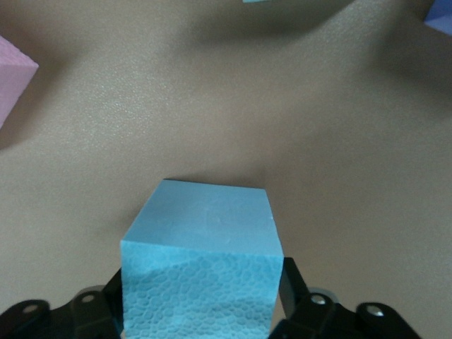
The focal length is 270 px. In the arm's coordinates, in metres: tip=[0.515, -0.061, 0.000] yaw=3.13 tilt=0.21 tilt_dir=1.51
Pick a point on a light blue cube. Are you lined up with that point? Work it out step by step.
Light blue cube: pixel (200, 240)
Where the gripper would land: (211, 266)
Offset right in the image ~ 0.001 m
Offset up in the image ~ 0.054 m
Image right, in the arm's axes = (cos(yaw), sin(yaw)) = (cos(3.13), sin(3.13)) = (-1.000, 0.012)
Image up, in the arm's axes = (-sin(yaw), cos(yaw)) = (-0.012, -1.000)
Move = offset right * image right + offset up * image up = 0.001 * (-1.000, 0.012) + 0.054 * (-0.012, -1.000) = (-0.002, -0.054) m
Goal = tip + move = (0.515, -0.061) + (-0.002, -0.054) = (0.513, -0.115) m
Length of the move = sqrt((-0.002)**2 + (-0.054)**2) = 0.054 m
Lined up (within 0.02 m)? 0.054 >= 0.02, so no
